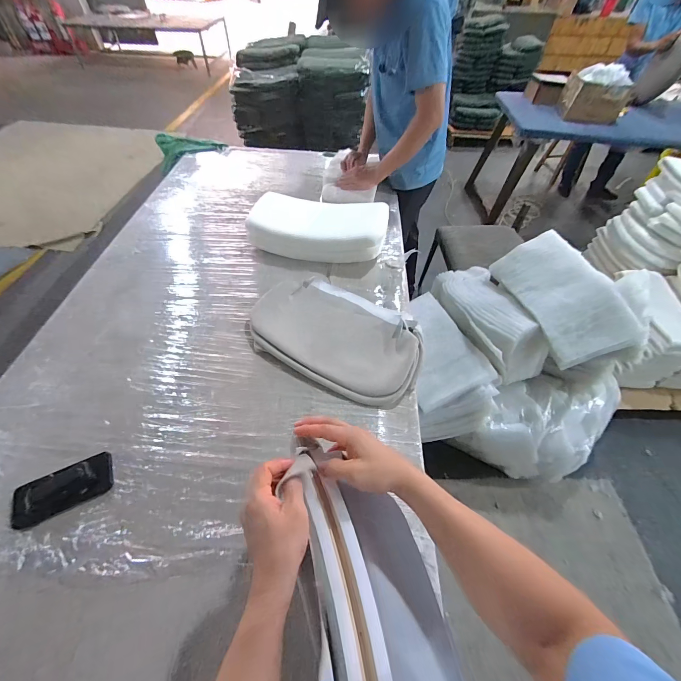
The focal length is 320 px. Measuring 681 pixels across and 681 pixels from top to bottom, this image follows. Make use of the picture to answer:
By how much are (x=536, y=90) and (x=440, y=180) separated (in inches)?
28.13

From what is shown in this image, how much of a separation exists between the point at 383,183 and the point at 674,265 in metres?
1.380

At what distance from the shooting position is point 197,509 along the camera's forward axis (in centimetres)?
59.6

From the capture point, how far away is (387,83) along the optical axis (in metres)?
1.101

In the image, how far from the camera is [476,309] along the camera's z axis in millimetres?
1254

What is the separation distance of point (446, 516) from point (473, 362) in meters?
0.875

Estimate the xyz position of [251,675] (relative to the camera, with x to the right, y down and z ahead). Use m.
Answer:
(-0.085, 0.319, 0.305)

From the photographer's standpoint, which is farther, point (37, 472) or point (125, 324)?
point (125, 324)

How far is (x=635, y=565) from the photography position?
1.153 m

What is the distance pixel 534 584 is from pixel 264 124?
2.531m

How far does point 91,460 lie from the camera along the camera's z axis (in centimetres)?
62.6

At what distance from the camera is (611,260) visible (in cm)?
181.9

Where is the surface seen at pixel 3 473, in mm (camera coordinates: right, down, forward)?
(-668, 265, 634)

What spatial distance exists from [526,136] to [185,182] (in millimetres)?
1995

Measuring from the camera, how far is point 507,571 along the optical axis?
35.8cm

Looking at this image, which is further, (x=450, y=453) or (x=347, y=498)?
(x=450, y=453)

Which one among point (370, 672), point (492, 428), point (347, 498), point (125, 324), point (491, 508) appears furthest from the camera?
point (491, 508)

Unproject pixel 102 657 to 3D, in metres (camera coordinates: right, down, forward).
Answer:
(-0.356, 0.475, 0.478)

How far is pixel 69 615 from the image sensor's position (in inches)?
19.81

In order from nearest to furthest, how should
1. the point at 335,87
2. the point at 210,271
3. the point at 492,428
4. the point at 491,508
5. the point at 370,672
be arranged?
the point at 370,672 < the point at 210,271 < the point at 492,428 < the point at 491,508 < the point at 335,87

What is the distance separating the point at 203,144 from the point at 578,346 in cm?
182.4

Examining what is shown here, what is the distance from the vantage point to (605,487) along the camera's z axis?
4.340 feet
